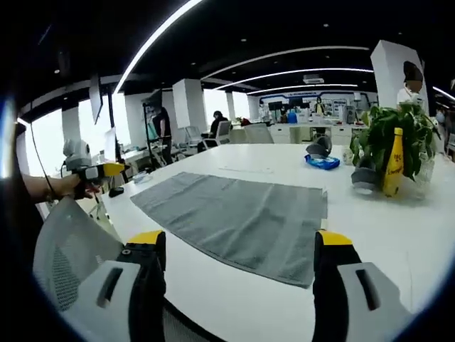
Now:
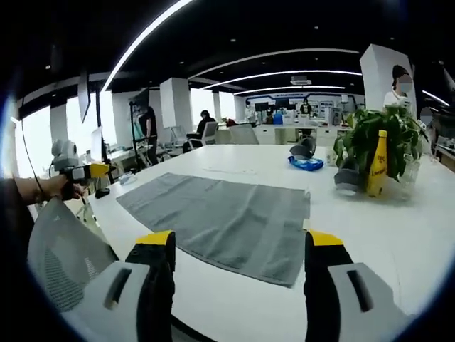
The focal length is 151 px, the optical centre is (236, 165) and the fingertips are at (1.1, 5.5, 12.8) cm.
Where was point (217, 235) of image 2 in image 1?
[233, 234]
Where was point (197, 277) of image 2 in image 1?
[212, 277]
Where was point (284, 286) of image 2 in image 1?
[300, 287]
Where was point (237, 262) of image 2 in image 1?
[253, 262]
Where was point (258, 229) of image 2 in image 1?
[275, 229]
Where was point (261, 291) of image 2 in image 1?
[277, 292]
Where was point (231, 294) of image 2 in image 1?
[247, 294]
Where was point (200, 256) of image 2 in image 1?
[217, 256]
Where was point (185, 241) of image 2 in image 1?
[201, 241]
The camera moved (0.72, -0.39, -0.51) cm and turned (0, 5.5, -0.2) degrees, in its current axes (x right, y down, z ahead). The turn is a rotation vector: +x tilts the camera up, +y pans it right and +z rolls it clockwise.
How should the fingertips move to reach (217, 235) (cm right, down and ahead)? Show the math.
Match in image 1: (233, 234)
Lens distortion: small
Without the rotation = (233, 234) rotated by (0, -5.5, 0.2) degrees = (218, 234)
Shift in x = 218 − 217 = 1 px, too small to triangulate
Depth ≈ 30.7 cm
Right of the camera ≈ -4.2 cm
Down from the camera ≈ 15.5 cm
Offset = (right, down, depth) − fingertips = (-4.2, 15.5, 30.7) − (1.1, 5.5, 12.8) = (-5.3, 10.0, 17.9) cm
Between the fingers? no
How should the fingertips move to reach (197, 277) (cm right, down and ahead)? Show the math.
Match in image 1: (212, 277)
Lens distortion: too large to triangulate
Depth ≈ 20.2 cm
Right of the camera ≈ -6.8 cm
Down from the camera ≈ 19.5 cm
Offset = (right, down, depth) − fingertips = (-6.8, 19.5, 20.2) − (1.1, 5.5, 12.8) = (-7.9, 14.0, 7.4) cm
Between the fingers? no
